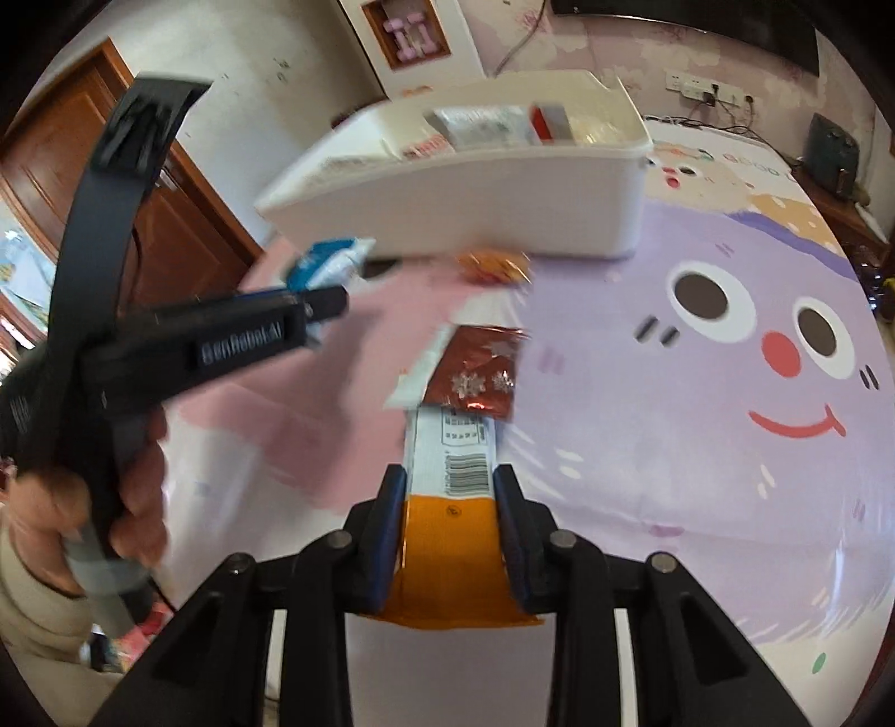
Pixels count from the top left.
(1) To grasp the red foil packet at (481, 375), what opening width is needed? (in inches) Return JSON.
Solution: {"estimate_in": 1.3}
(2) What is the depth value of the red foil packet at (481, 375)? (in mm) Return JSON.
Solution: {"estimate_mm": 141}
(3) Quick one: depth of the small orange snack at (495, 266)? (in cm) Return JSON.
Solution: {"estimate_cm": 20.3}
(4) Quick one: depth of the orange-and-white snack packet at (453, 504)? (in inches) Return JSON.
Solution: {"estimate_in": 4.0}
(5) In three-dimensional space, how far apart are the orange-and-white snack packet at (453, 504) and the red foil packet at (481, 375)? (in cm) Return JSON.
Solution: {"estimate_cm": 5.8}
